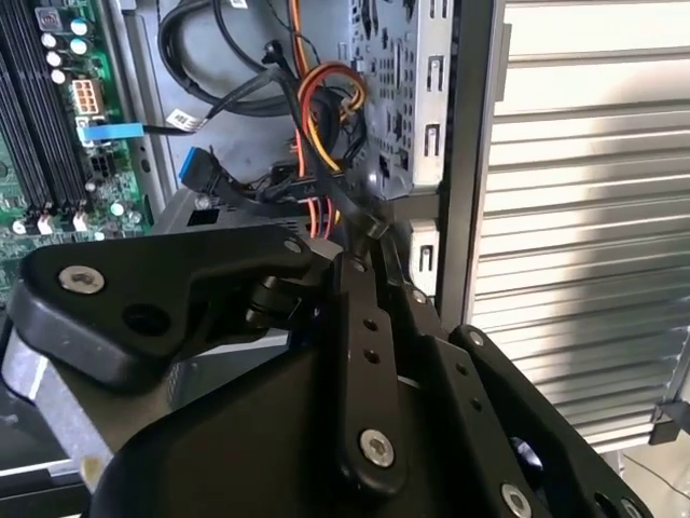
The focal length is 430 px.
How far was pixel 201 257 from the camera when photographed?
0.300 ft

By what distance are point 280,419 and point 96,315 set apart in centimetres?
3.4

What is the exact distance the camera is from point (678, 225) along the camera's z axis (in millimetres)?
418

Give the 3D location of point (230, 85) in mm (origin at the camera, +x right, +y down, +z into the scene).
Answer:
(-77, -117, 288)

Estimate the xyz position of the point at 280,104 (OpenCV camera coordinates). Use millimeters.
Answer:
(-38, -93, 256)

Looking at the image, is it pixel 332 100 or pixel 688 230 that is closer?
pixel 332 100

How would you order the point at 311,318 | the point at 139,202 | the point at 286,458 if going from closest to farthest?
the point at 286,458, the point at 311,318, the point at 139,202

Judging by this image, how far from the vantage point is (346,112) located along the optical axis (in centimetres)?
22.5

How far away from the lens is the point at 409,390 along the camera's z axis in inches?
3.64

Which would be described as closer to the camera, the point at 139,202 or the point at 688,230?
the point at 139,202

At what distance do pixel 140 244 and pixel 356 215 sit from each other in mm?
74

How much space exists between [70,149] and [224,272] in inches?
9.36

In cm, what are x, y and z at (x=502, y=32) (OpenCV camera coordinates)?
(5.3, -7.5, 14.1)

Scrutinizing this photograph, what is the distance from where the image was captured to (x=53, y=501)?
18.2 centimetres

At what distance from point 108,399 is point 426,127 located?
0.130 meters

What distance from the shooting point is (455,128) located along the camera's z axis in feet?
0.503

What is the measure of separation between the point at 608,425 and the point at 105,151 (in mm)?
615

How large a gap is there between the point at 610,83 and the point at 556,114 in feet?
0.162

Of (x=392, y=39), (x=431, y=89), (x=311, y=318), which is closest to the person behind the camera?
(x=311, y=318)

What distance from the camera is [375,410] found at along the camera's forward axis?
0.072m

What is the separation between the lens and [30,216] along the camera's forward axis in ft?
0.883

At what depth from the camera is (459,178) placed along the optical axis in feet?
0.529

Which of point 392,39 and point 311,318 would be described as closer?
point 311,318
